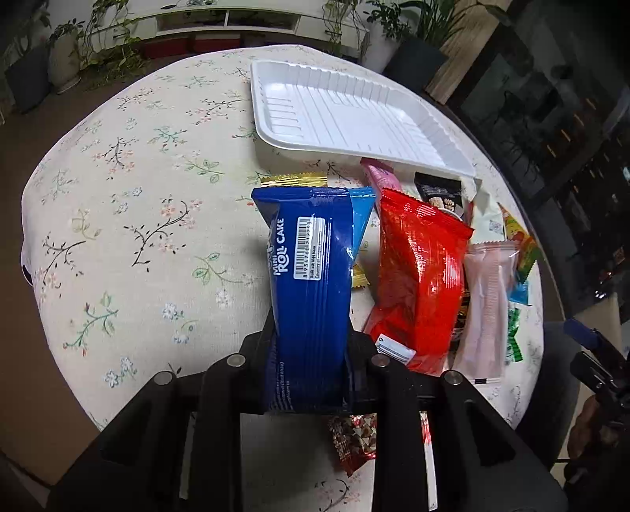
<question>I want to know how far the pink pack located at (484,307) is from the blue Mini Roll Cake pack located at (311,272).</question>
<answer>0.144 metres.</answer>
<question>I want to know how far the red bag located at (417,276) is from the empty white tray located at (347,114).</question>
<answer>0.261 metres.</answer>
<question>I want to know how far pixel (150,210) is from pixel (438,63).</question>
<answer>2.540 metres.</answer>
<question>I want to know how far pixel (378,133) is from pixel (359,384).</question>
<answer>0.309 metres.</answer>
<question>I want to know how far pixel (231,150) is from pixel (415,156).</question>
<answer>0.235 metres.</answer>
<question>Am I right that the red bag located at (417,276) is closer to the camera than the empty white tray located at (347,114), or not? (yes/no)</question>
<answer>Yes.</answer>
